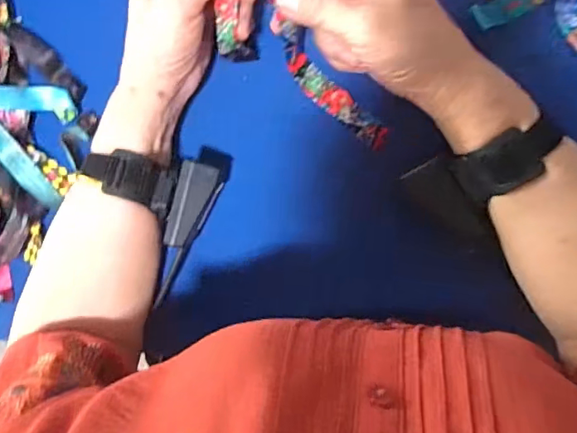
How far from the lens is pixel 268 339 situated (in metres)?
0.283

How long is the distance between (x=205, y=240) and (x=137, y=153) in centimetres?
10.3

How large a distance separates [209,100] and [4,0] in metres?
0.204

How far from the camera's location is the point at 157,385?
0.896 ft

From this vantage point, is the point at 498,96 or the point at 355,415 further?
the point at 498,96

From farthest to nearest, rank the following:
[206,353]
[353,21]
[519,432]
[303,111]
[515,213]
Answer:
[303,111] > [515,213] > [353,21] > [206,353] > [519,432]

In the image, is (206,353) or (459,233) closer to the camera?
(206,353)

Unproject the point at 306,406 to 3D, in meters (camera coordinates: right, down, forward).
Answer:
(0.008, 0.095, 0.253)

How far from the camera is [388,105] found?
15.65 inches

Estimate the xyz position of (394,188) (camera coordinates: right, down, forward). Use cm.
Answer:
(8.1, -2.2, 40.7)

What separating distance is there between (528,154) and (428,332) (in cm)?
13.8

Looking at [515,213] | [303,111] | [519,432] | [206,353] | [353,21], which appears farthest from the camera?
[303,111]

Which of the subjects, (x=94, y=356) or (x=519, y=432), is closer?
(x=519, y=432)

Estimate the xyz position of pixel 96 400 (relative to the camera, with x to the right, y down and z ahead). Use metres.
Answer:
(-0.106, 0.100, 0.261)

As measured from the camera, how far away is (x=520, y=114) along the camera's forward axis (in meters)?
0.348

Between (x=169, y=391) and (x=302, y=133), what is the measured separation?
9.26 inches

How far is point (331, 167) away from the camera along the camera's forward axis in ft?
1.370

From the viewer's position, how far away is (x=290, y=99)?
41.1 centimetres

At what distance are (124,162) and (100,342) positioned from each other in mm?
137

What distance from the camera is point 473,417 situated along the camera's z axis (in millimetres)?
246

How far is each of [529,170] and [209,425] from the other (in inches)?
10.22

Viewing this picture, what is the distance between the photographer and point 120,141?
365 mm

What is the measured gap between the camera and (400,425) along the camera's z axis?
252 mm
